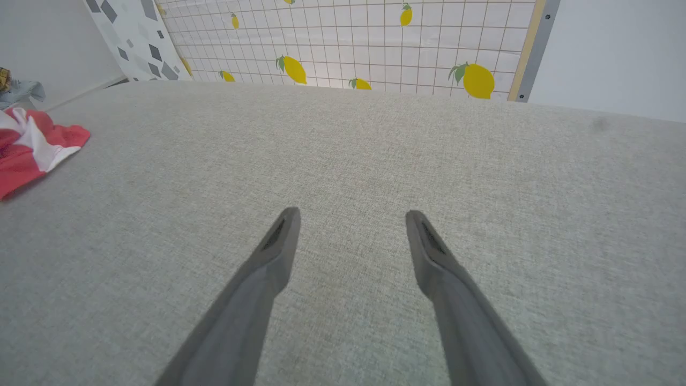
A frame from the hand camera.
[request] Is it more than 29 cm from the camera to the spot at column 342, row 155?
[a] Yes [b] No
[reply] [b] No
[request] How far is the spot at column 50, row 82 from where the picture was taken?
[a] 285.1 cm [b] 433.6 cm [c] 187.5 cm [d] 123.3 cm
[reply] [d] 123.3 cm
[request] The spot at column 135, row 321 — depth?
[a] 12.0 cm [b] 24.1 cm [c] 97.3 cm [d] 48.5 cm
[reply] [a] 12.0 cm
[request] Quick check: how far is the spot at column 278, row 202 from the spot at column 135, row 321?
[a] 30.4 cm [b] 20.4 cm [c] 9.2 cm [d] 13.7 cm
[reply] [c] 9.2 cm
